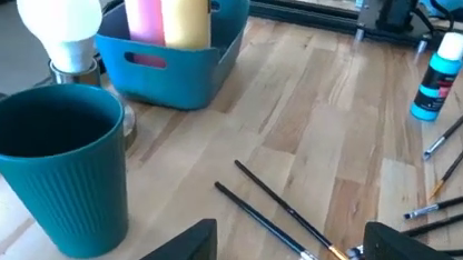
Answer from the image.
Comparing how far the blue paint bottle and the dark teal cup are from the camera, the farther is the blue paint bottle.
In real life, the dark teal cup is about 112 millimetres long.
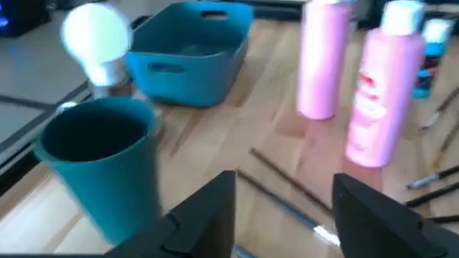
In real life, the pink paint bottle seen at x=393, y=50 is about 164 millimetres long.
